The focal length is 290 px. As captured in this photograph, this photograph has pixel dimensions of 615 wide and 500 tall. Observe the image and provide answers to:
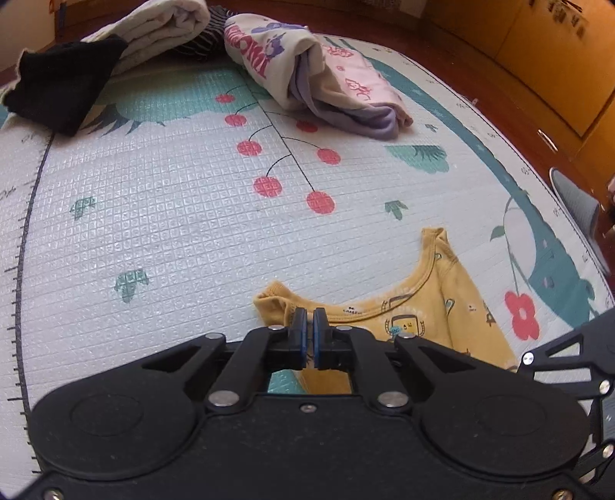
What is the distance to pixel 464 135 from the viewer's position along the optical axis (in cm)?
40.9

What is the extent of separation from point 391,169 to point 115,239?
0.871ft

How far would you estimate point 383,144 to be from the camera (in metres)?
0.314

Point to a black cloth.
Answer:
(62, 84)

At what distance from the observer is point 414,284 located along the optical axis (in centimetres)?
20.7

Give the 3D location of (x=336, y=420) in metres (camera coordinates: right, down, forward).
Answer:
(0.006, 0.037, 0.053)

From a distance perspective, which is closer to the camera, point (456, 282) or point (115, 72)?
point (456, 282)

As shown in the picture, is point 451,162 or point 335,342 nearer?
point 335,342

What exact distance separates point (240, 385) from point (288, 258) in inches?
5.42

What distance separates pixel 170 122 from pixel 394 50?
73.8 cm

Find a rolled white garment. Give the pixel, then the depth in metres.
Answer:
(161, 27), 0.265 metres

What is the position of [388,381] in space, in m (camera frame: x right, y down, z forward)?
(0.021, 0.035, 0.067)

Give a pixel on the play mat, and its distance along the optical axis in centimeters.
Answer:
(161, 207), 19.6 centimeters

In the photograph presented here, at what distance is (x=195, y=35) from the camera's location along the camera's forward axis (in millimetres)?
298

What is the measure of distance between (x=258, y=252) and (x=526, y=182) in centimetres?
47.9

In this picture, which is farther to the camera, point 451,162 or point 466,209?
point 451,162

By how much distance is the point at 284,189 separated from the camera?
0.768ft

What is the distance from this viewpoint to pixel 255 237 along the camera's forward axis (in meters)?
0.202

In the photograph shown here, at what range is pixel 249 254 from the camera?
0.634ft

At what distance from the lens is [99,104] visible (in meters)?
0.256
